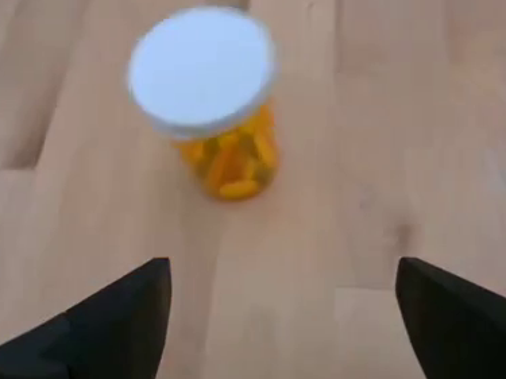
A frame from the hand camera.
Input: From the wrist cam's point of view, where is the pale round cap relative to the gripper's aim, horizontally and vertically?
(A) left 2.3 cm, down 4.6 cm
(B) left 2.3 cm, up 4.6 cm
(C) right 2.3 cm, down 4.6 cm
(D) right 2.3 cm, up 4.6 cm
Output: (B)
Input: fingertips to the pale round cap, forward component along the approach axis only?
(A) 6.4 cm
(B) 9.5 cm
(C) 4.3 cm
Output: (C)
